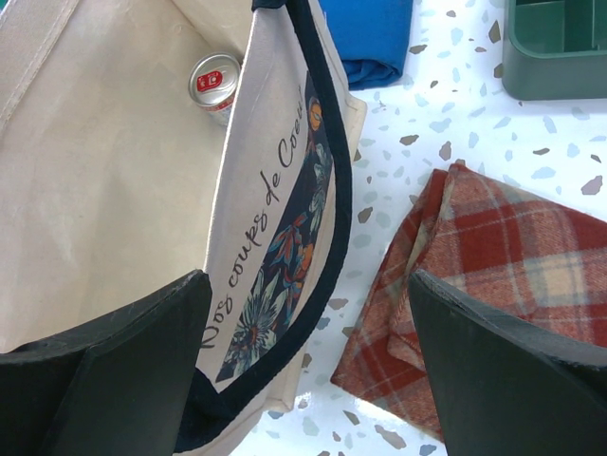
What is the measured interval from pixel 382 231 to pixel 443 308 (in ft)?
0.92

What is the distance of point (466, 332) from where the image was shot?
0.09m

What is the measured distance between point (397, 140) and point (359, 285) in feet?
0.53

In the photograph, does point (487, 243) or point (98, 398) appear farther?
point (487, 243)

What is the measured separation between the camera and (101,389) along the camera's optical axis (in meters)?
0.07

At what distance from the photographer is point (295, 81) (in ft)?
0.64

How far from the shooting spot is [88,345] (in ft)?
0.24

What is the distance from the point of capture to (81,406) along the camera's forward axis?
0.217 ft

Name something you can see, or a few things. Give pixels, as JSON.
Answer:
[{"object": "navy handle", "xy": [342, 192]}]

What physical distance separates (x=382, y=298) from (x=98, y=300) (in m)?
0.25

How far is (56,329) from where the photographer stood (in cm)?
26.8

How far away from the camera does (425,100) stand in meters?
0.40

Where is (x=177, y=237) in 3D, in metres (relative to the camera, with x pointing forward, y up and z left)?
(0.387, -0.004, 0.139)

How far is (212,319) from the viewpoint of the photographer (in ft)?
0.55

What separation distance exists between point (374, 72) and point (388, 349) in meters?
0.29

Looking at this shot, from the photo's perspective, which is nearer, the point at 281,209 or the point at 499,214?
the point at 281,209

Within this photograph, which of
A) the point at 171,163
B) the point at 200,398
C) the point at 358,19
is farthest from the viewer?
the point at 358,19

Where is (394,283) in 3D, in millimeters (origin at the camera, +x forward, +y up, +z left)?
(352, -47, -78)
